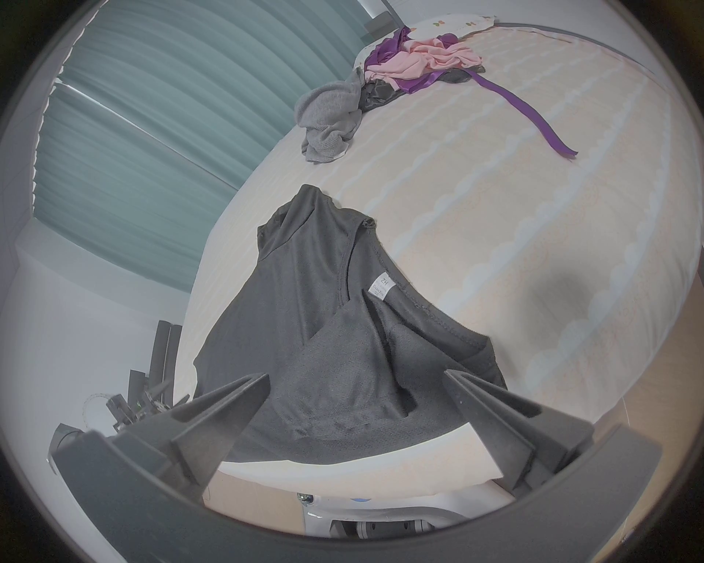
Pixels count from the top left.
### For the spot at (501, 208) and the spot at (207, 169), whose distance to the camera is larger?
the spot at (207, 169)

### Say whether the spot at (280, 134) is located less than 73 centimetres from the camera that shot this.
no

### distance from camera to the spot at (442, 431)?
9.9 centimetres

